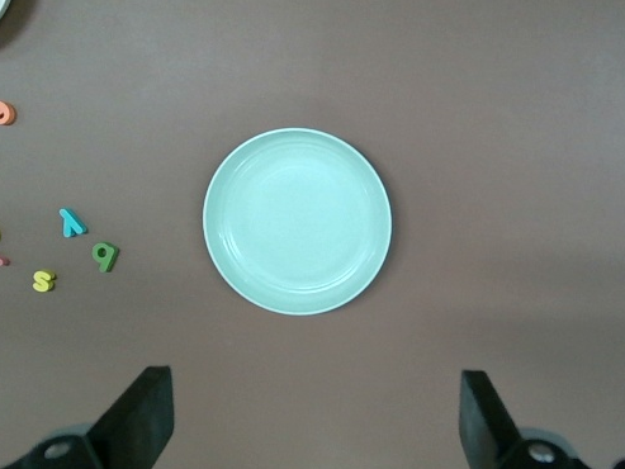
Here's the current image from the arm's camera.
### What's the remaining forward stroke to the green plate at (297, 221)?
37.3 centimeters

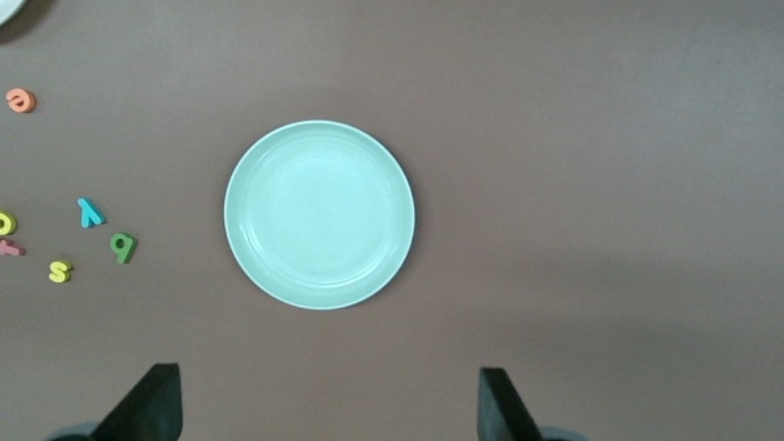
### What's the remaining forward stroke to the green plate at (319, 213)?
38.5 centimeters

